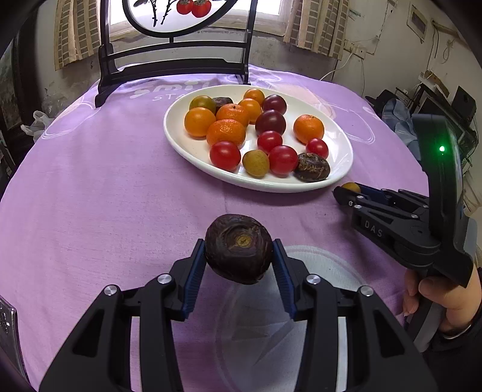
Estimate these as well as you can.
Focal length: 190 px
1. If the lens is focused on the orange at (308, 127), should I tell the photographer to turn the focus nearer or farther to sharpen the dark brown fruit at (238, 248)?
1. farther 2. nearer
2. nearer
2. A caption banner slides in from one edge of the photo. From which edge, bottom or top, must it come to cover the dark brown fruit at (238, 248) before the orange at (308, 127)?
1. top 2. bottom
2. bottom
